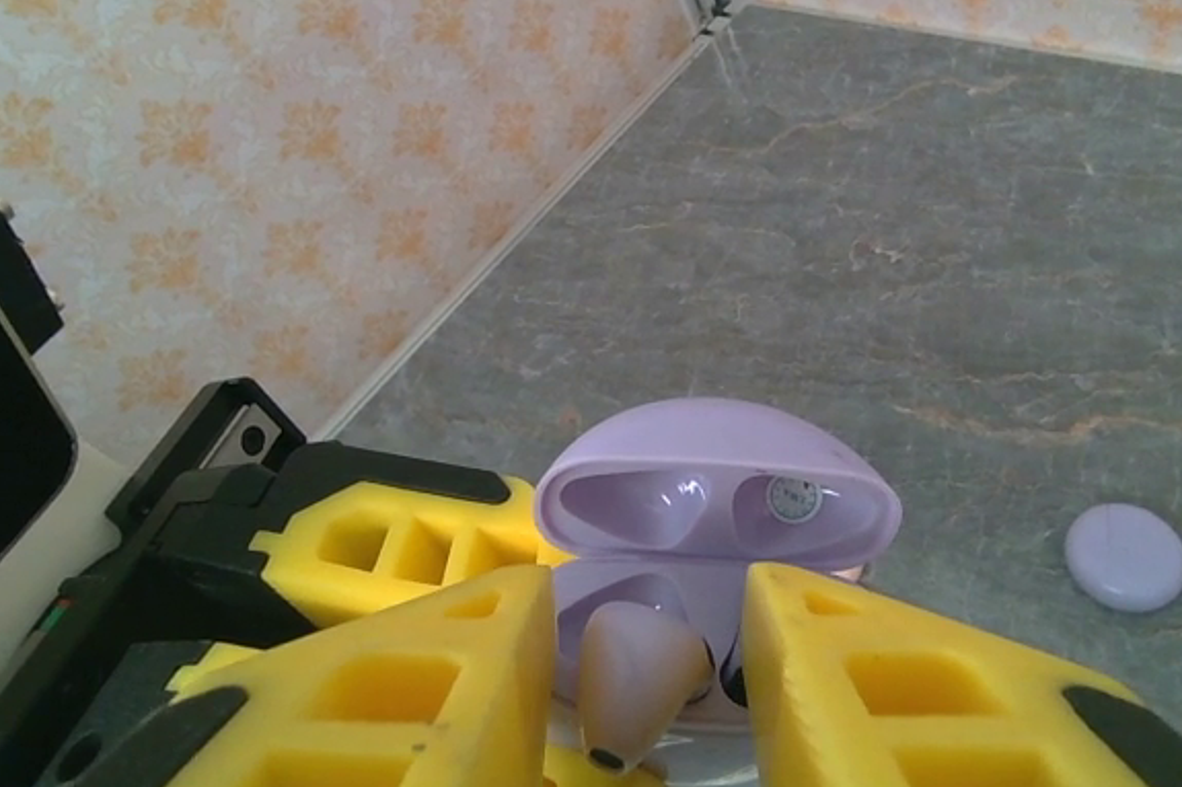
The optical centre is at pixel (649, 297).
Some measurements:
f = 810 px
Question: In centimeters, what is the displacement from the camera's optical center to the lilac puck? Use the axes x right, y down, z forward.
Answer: (21.9, 11.9, 36.5)

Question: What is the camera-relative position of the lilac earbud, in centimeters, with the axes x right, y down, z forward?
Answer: (-0.1, 4.4, 9.4)

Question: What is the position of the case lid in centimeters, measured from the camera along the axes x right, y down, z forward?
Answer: (0.9, 2.6, 10.2)

